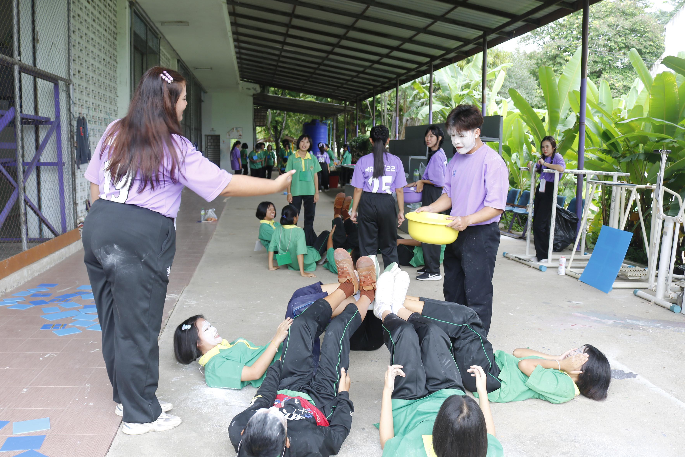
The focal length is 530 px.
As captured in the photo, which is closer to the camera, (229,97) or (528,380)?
(528,380)

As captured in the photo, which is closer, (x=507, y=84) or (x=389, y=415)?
(x=389, y=415)

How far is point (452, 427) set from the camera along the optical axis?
2.16 m

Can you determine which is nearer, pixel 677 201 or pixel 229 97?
pixel 677 201

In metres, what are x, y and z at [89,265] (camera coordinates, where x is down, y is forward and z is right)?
(0.19, 2.66, -1.27)

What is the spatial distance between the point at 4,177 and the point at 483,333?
6.14 m

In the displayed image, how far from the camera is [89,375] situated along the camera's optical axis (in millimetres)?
3373

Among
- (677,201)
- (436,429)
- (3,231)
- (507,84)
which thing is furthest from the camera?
(507,84)

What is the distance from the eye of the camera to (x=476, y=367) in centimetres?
281

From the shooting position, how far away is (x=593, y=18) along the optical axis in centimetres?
2891

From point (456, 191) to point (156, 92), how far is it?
220 cm

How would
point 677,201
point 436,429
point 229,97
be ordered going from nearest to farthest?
point 436,429 → point 677,201 → point 229,97

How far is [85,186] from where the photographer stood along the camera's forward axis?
26.5 feet

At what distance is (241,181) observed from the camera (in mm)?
2602

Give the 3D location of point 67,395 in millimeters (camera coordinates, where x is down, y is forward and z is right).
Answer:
(978, 3101, -1609)

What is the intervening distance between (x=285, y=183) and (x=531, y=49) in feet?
127

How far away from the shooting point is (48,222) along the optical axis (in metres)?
6.74

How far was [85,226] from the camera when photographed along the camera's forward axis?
8.38 ft

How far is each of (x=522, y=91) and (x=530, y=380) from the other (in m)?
32.5

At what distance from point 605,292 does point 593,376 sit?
2.92 m

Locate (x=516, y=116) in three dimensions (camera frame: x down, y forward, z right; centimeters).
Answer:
(-235, 1126, 366)

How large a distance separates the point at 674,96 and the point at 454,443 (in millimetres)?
6488

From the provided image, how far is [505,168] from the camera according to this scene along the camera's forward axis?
3614mm
